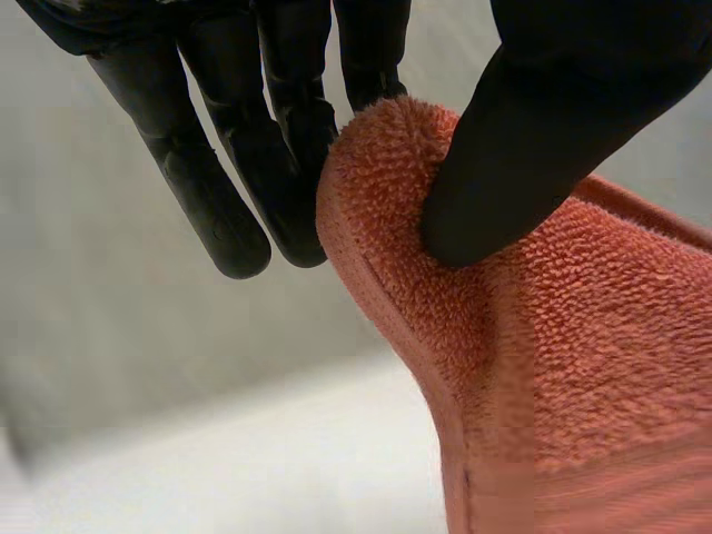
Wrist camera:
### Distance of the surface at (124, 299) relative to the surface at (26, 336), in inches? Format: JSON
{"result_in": 5.2}

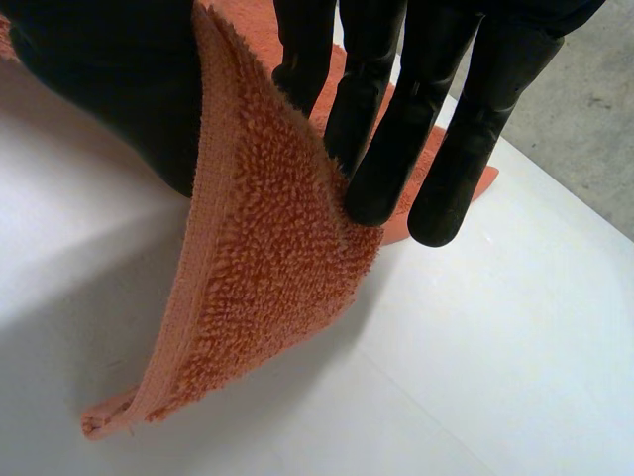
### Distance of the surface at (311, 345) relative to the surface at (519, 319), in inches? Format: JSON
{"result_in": 6.0}

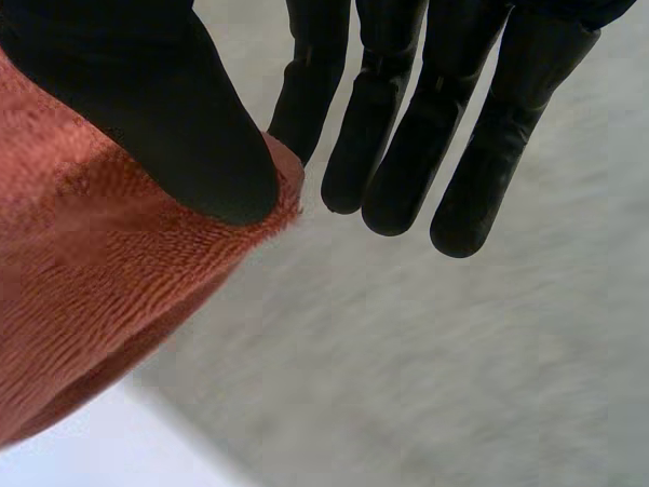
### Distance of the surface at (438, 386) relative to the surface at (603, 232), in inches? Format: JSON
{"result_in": 11.4}

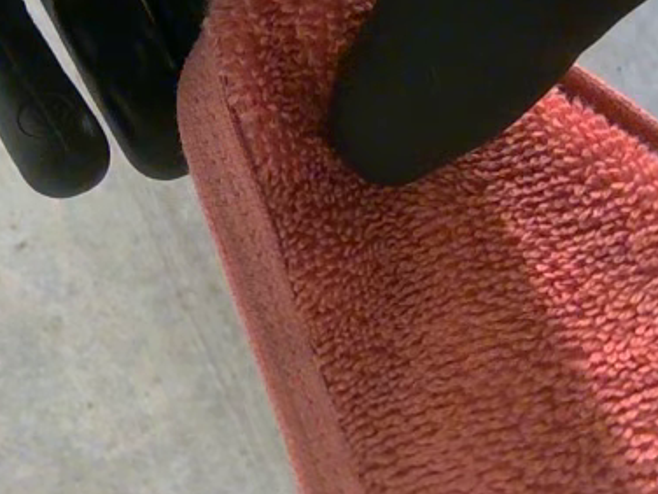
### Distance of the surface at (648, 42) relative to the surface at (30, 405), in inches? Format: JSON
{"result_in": 33.2}

